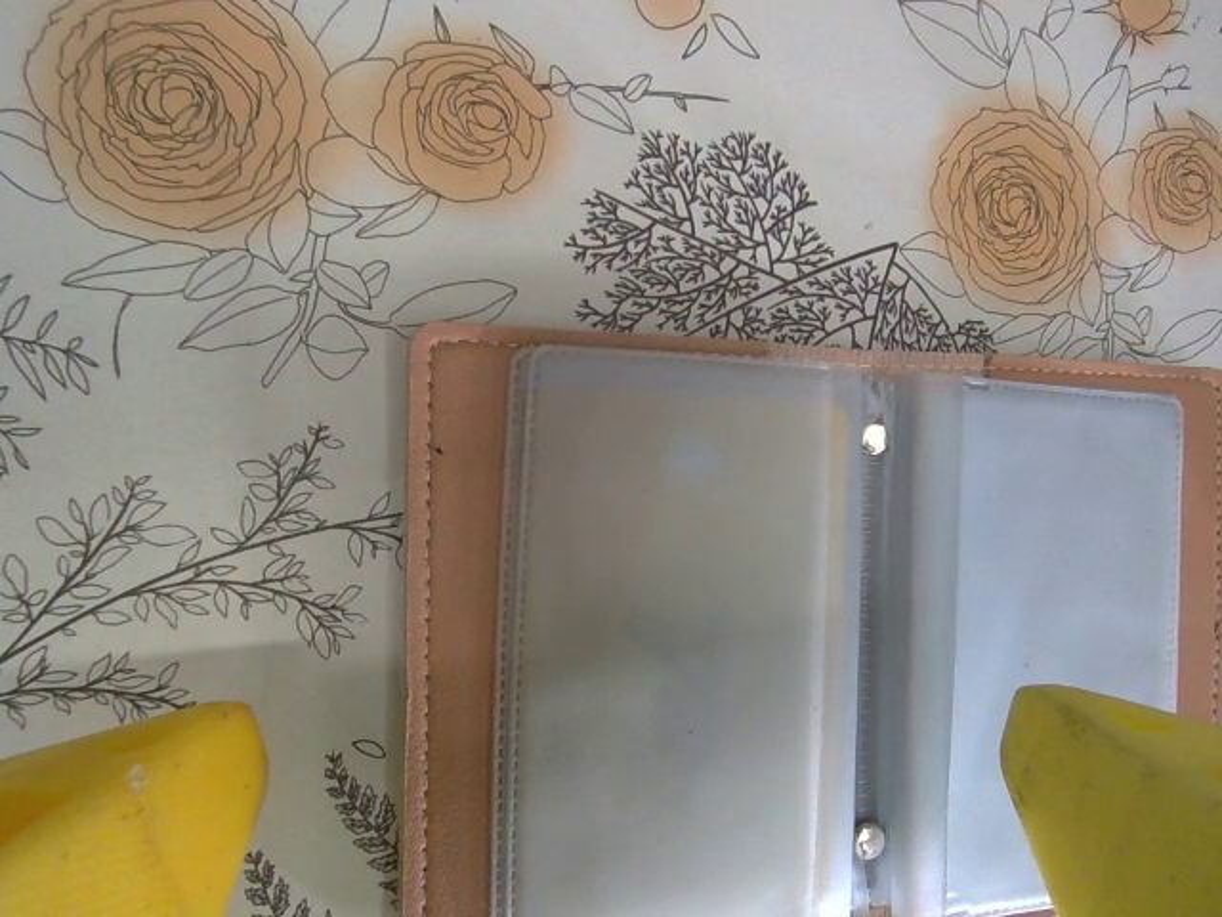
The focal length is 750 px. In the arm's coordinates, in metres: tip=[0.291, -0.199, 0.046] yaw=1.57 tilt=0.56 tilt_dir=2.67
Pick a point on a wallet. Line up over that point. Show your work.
Wallet: pixel (739, 591)
Going straight down, the gripper lands at: (589, 684)
Error right in the image: about 0.025 m
Error up in the image: about 0.013 m
Image right, in the arm's axes = (cos(yaw), sin(yaw)) = (cos(1.57), sin(1.57)) = (0.001, 1.000)
Image up, in the arm's axes = (-sin(yaw), cos(yaw)) = (-1.000, 0.001)
Move = error right * image right + error up * image up = 0.025 * (0.001, 1.000) + 0.013 * (-1.000, 0.001) = (-0.013, 0.025) m
Goal = tip + move = (0.291, -0.199) + (-0.013, 0.025) = (0.278, -0.174) m
Distance to move = sqrt((-0.013)^2 + 0.025^2) = 0.028 m
Lined up to begin with (within 0.02 m)? 0.028 >= 0.02, so no
